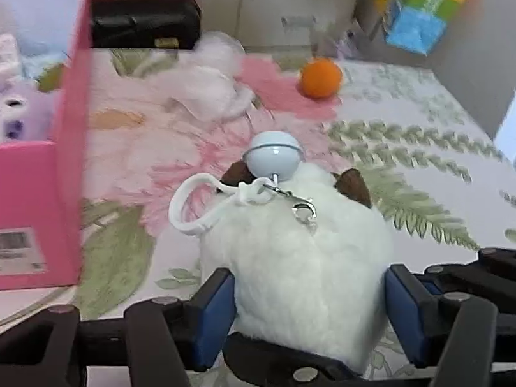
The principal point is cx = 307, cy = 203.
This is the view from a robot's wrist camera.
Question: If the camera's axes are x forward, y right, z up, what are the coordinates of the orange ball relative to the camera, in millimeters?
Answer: 470, 13, 89

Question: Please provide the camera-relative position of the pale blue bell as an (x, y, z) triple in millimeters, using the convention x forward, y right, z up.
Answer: 160, -12, 4

